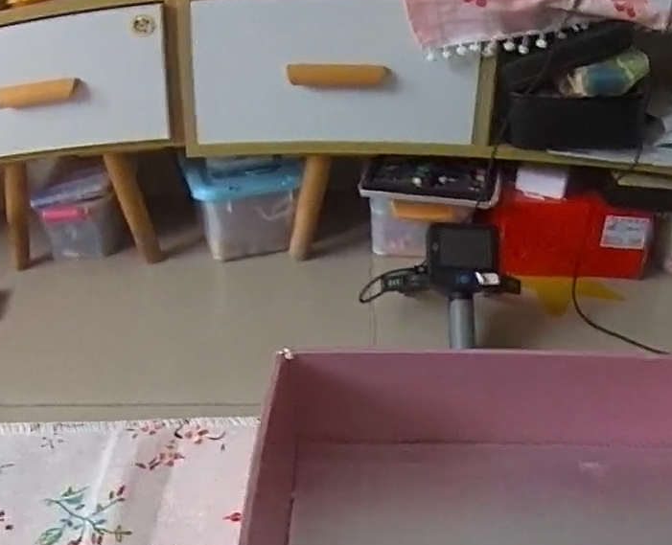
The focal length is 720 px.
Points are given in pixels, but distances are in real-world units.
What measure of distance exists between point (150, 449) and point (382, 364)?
4.02 inches

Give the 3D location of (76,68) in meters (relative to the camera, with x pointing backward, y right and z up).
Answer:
(-0.880, -0.342, 0.281)

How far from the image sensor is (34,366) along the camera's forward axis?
2.855 feet

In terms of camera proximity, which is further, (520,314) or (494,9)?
(520,314)

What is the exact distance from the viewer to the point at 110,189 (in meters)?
1.045

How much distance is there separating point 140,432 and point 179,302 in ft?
2.330

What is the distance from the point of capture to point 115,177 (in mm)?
995

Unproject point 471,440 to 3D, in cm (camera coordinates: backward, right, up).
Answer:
(-27.2, 5.3, -6.5)

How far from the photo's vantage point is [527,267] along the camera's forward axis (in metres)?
1.020

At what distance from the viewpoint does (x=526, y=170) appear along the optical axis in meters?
0.985

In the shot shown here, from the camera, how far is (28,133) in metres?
0.922

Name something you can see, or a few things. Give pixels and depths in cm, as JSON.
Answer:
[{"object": "pole", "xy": [462, 324], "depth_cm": 82.2}, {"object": "pink open box", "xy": [525, 401], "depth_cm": 26.4}]

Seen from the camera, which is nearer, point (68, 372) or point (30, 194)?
point (68, 372)

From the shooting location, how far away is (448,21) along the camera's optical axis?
846mm

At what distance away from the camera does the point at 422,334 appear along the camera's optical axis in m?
0.915

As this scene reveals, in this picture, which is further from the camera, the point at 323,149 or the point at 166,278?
the point at 166,278

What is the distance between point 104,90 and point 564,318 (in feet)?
2.256

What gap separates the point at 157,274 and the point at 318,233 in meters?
0.251
